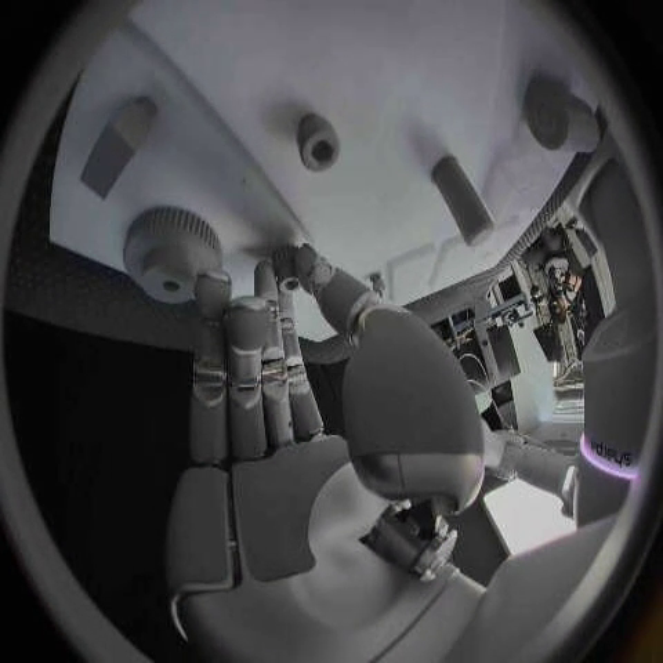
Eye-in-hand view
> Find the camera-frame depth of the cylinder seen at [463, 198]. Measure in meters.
0.065 meters
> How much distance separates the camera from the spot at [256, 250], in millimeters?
119 millimeters
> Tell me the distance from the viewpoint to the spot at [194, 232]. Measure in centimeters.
7.6 centimeters
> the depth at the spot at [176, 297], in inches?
3.7 inches
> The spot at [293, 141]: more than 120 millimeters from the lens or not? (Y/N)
N
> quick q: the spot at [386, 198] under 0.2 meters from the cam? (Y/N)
Y
